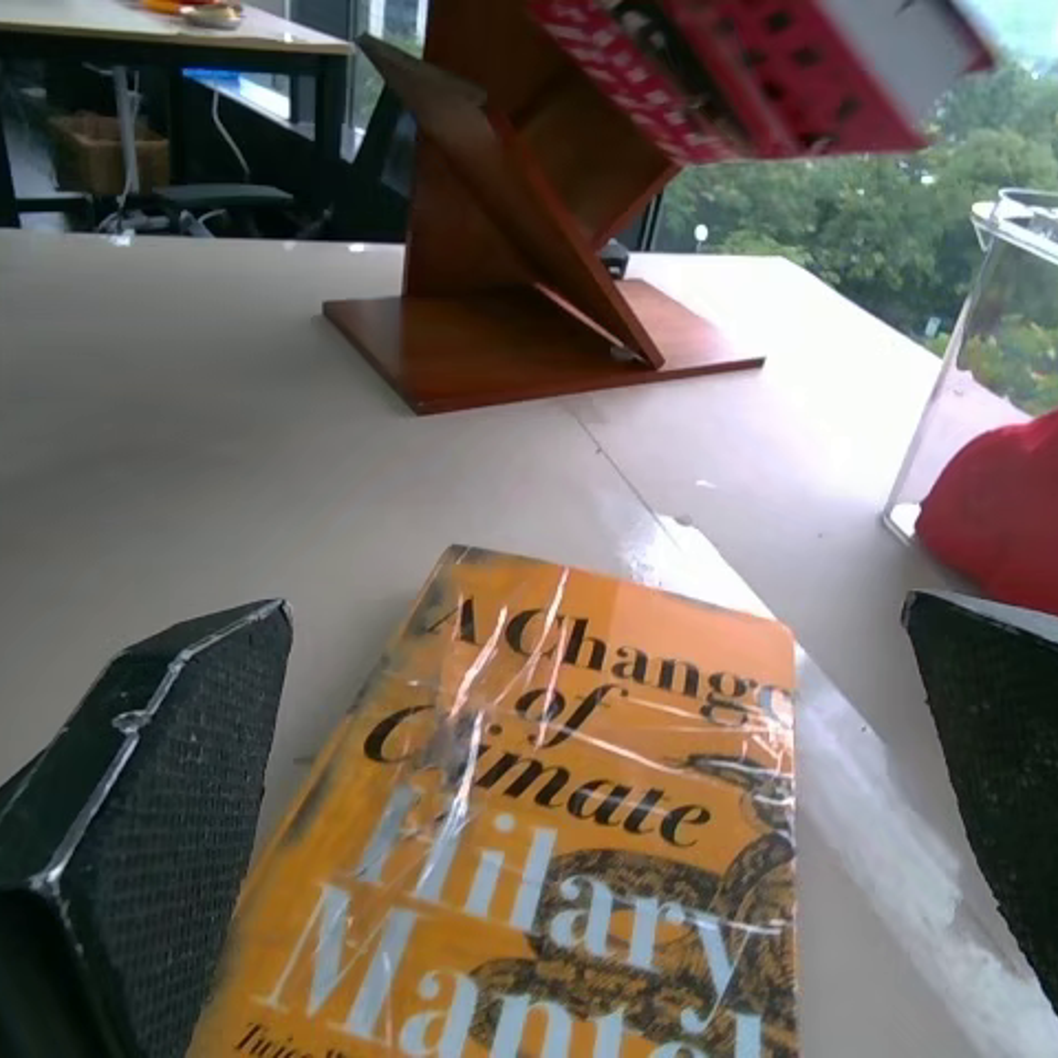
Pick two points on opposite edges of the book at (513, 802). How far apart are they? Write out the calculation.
Real size ≈ 13.8 cm
Edge pixels: (296, 802), (792, 802)
Size in the image = 792 - 296 = 496 px
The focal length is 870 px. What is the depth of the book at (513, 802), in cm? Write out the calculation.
Distance = focal length · real size / size in the image = 870 · 13.8 / 496 = 24.2 cm
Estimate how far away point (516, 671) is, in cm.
28.0
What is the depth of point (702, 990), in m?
0.196
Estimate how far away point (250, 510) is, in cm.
37.9
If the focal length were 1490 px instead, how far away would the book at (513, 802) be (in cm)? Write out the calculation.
Distance = focal length · real size / size in the image = 1490 · 13.8 / 496 = 41.5 cm
